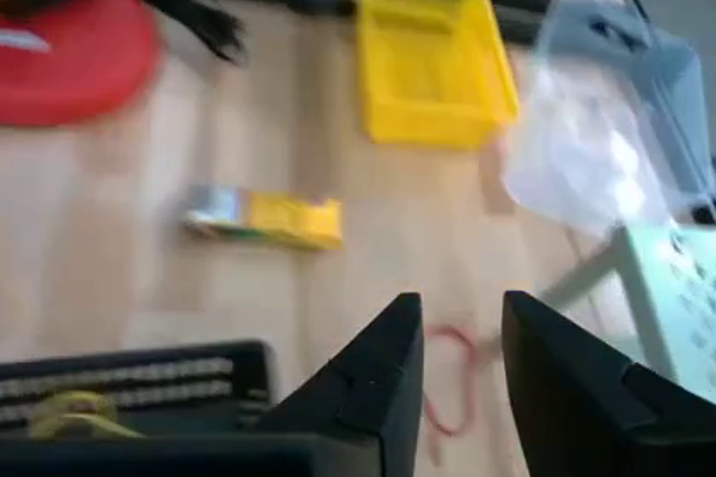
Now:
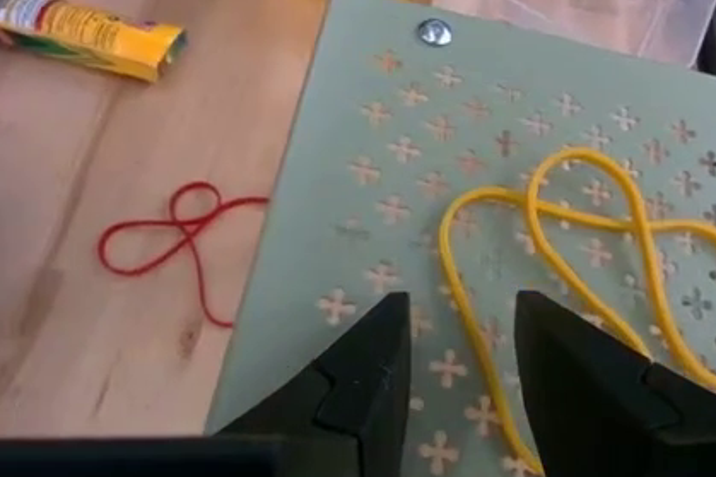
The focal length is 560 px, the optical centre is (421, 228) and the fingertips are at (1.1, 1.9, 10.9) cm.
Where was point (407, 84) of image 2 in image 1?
[691, 281]
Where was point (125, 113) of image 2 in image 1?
[313, 279]
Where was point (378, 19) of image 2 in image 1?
[659, 244]
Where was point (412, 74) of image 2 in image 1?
[690, 274]
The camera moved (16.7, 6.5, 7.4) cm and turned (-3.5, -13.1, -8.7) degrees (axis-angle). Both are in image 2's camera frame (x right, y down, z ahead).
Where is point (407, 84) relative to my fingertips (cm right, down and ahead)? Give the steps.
Same point in image 1: (691, 281)
Lens distortion: small
Without the rotation = (691, 281) rotated by (3.5, 13.1, 8.7) degrees = (858, 309)
Disparity in x = 858 - 407 = 451 px
Pixels from centre = 858 - 421 = 437 px
Depth = (focal length · move right - pixels from centre · move ahead) / disparity = (560 · 16.7 - 437 · 7.4) / 451 = (9352 - 3233.8) / 451 = 6118.2 / 451 = 13.6 cm
Right of the camera = (x - centre x) · depth / focal length = (407 - 421) · 13.6 / 560 = -0.3 cm
Down from the camera = (y - centre y) · depth / focal length = (84 - 228) · 13.6 / 560 = -3.5 cm
Offset = (right, down, depth) - fingertips = (-0.3, -3.5, 13.6) - (1.1, 1.9, 10.9) = (-1.4, -5.4, 2.7) cm
Between the fingers? no
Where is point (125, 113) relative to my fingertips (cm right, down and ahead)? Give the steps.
Same point in image 1: (313, 279)
Lens distortion: small
Without the rotation = (313, 279) rotated by (3.5, 13.1, 8.7) degrees = (438, 237)
Disparity in x = 438 - 125 = 313 px
Pixels from centre = 438 - 421 = 17 px
Depth = (focal length · move right - pixels from centre · move ahead) / disparity = (560 · 16.7 - 17 · 7.4) / 313 = (9352 - 125.8) / 313 = 9226.2 / 313 = 29.5 cm
Right of the camera = (x - centre x) · depth / focal length = (125 - 421) · 29.5 / 560 = -15.6 cm
Down from the camera = (y - centre y) · depth / focal length = (113 - 228) · 29.5 / 560 = -6.1 cm
Offset = (right, down, depth) - fingertips = (-15.6, -6.1, 29.5) - (1.1, 1.9, 10.9) = (-16.7, -8.0, 18.6) cm
Between the fingers? no
